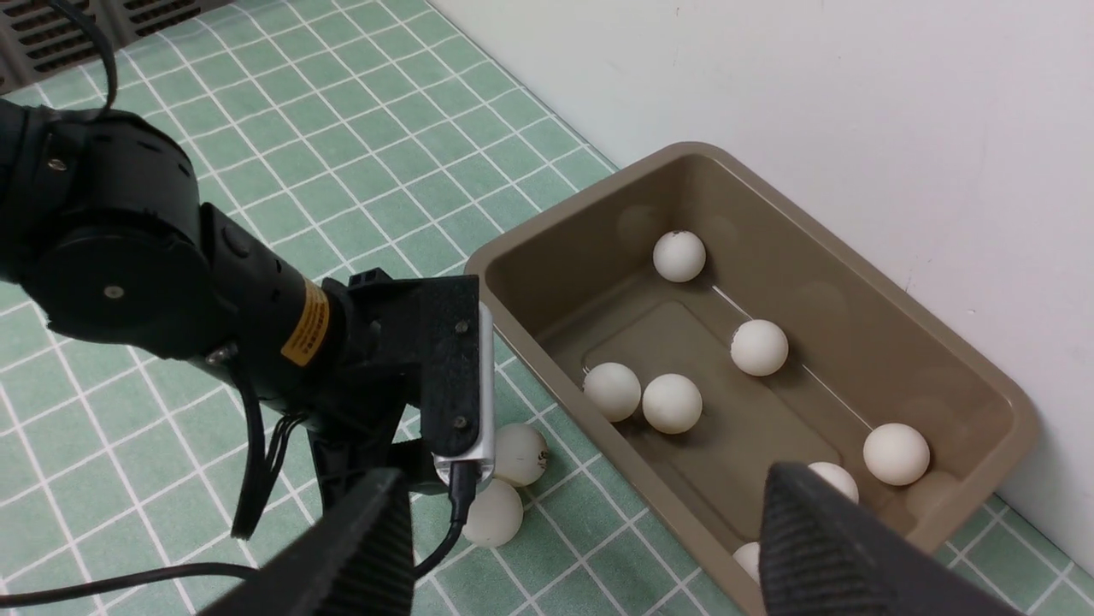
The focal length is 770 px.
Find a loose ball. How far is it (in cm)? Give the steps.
Position in the image: (520, 454)
Opposite edges: (520, 487), (523, 423)
Span in pixels = √((523 − 520)² + (487 − 423)²) = 64 px
True span ≈ 4.2 cm
Depth = focal length × true span ÷ span in pixels = 770 × 4.2 ÷ 64 = 50.5 cm
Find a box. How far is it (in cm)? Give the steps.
Position in the image: (966, 368)
Opposite edges: (595, 184), (928, 552)
Span in pixels = √((928 − 595)² + (552 − 184)²) = 496 px
True span ≈ 31.7 cm
Depth = focal length × true span ÷ span in pixels = 770 × 31.7 ÷ 496 = 49.2 cm
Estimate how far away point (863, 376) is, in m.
0.545
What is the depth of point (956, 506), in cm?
42.8
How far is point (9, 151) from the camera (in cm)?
24.3
